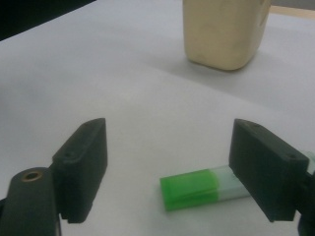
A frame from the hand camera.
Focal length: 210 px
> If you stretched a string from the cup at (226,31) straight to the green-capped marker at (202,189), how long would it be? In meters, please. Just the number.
0.168
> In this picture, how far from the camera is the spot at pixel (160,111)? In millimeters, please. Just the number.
236
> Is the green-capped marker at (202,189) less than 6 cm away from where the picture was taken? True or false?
false
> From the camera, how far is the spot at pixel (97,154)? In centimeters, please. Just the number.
8.4
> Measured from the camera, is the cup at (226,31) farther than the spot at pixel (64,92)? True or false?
false
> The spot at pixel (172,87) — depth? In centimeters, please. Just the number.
26.4
